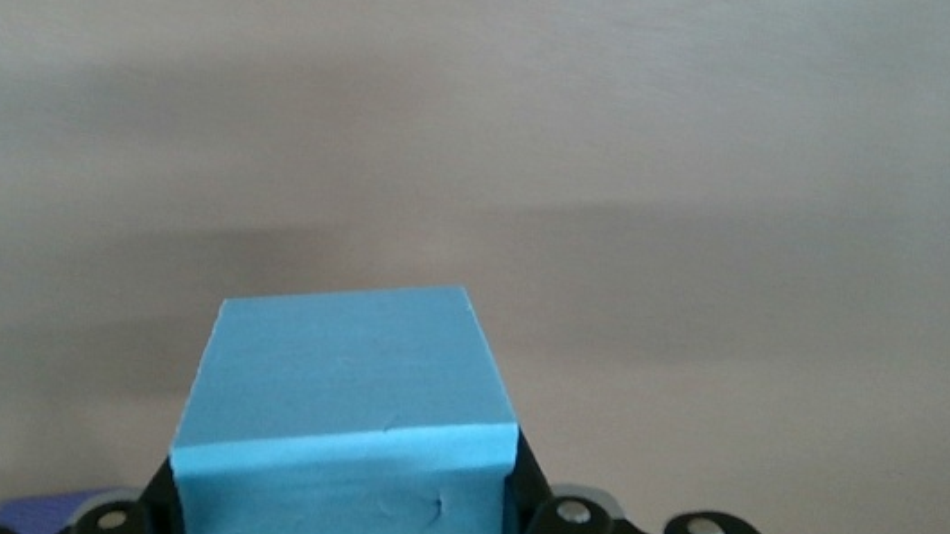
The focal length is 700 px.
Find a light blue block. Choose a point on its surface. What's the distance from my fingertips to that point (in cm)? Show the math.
Where the fingertips would meet: at (355, 443), depth ≈ 16.4 cm
Light blue block: at (343, 455), depth ≈ 11.9 cm
Forward = object depth - fingertip depth = 11.9 - 16.4 = -4.5 cm
Right of the fingertips ≈ 0.1 cm
Down from the fingertips ≈ -1.4 cm
Distance = √(forward² + right² + down²) = √((-4.5)² + 0.1² + (-1.4)²) = 4.7 cm
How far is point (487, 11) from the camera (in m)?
0.27
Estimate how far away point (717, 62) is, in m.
0.27
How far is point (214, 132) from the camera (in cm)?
28.1
